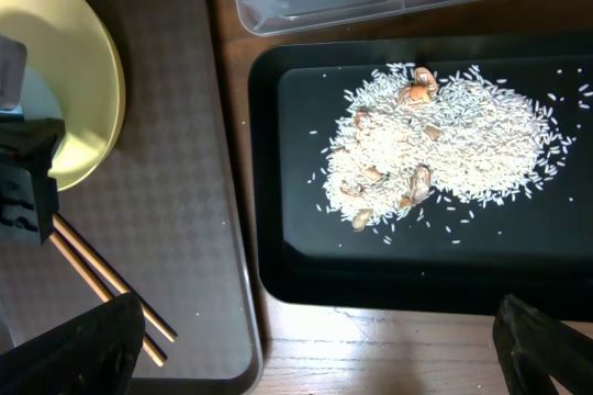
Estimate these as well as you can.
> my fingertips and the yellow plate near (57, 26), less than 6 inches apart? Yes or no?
No
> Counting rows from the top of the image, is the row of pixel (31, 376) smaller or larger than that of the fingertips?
Larger
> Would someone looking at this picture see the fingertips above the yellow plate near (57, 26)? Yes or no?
No
